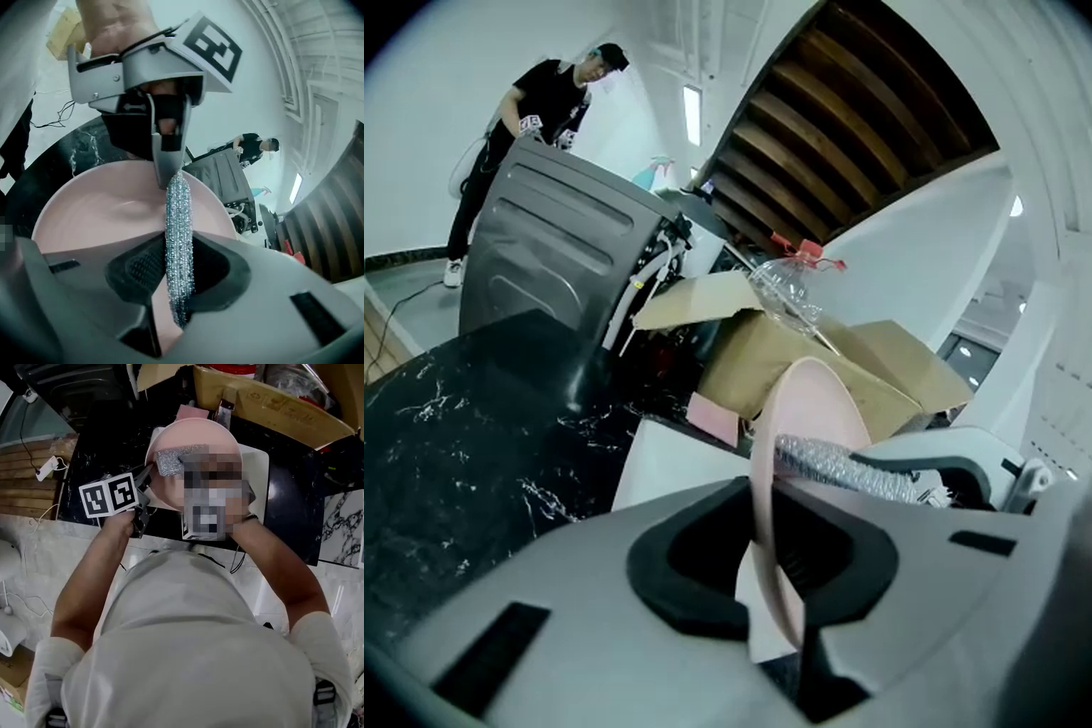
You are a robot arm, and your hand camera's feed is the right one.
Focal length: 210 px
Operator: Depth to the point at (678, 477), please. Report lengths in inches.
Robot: About 10 in.
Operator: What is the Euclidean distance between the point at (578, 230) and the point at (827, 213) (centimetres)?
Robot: Approximately 187 cm.
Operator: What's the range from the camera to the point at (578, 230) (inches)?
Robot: About 15 in from the camera.
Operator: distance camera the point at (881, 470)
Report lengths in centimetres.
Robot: Looks like 10 cm.
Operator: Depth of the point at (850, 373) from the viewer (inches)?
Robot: 16 in from the camera.
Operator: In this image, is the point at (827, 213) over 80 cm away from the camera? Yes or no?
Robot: Yes
